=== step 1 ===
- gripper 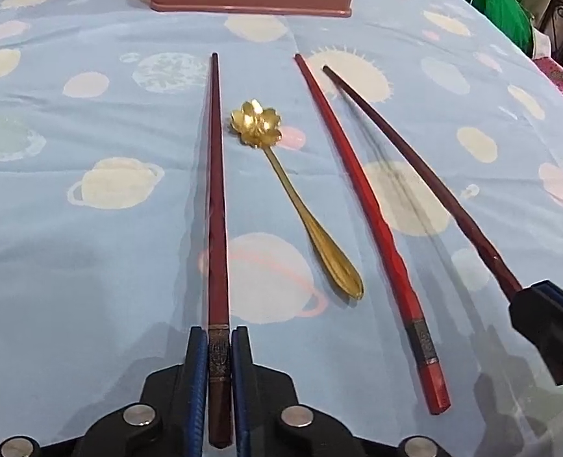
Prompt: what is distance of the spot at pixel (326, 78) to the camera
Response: 25.9 cm.

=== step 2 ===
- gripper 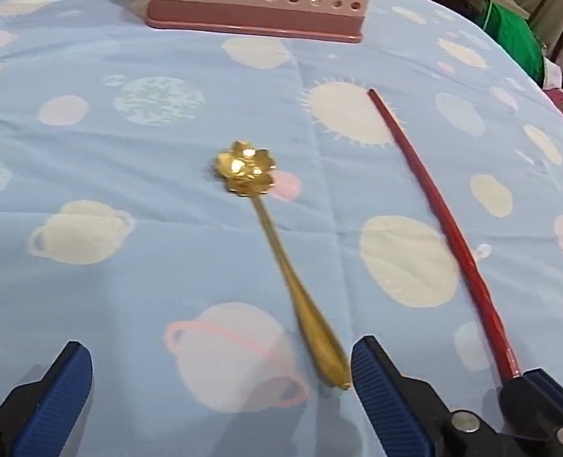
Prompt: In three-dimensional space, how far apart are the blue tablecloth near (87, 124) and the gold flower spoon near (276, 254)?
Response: Close to 12.2 cm.

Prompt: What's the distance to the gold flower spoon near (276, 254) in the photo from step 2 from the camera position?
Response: 16.6 cm, roughly.

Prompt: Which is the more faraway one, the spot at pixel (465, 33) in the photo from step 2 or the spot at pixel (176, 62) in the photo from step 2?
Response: the spot at pixel (465, 33) in the photo from step 2

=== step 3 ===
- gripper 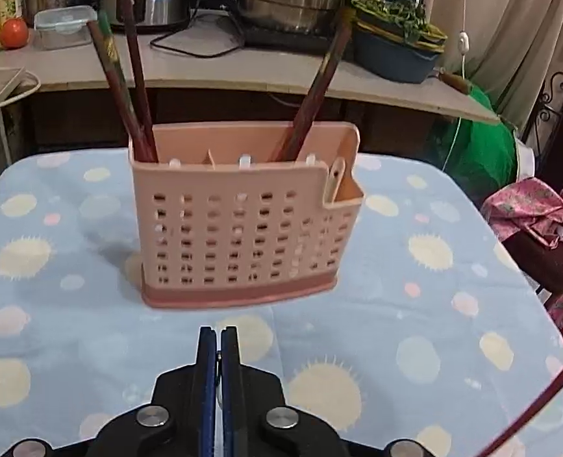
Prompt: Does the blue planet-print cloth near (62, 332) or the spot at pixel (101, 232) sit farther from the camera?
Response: The spot at pixel (101, 232) is the more distant one.

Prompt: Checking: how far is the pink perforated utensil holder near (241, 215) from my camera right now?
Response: About 29.2 cm.

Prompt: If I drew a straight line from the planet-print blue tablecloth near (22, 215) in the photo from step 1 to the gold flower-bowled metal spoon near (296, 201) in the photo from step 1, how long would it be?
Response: Somewhere around 12.9 cm.

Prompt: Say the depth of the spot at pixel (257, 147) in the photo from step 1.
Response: I'd estimate 20.6 cm.

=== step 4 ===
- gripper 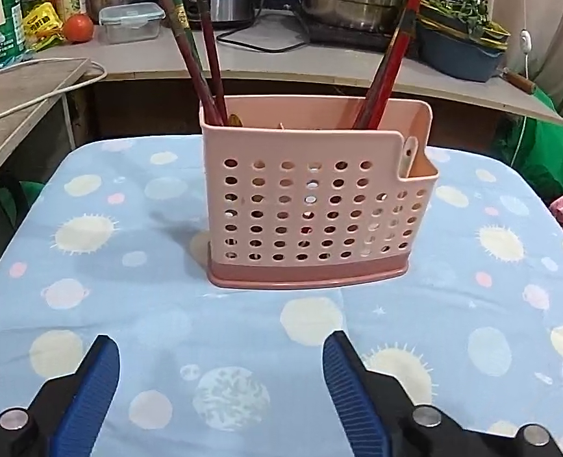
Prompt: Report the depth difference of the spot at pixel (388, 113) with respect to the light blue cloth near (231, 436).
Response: Estimated 8.5 cm.

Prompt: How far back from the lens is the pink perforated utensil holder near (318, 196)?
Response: It's roughly 28.6 cm from the lens.

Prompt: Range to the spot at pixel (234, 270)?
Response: 32.8 cm, roughly.

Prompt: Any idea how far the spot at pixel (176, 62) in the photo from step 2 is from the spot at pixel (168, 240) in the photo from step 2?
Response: I'd say 14.3 cm.

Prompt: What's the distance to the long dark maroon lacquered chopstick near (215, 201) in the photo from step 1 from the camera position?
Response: Approximately 17.4 cm.

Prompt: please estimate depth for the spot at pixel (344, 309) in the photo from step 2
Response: The depth is 15.8 cm.

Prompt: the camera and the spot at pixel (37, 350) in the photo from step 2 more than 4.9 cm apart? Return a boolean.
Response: true

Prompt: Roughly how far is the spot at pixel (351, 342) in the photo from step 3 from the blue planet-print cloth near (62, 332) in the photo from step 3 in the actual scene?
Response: About 25.2 cm, straight-line.

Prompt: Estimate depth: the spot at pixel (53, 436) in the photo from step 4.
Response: Estimated at 6.3 cm.

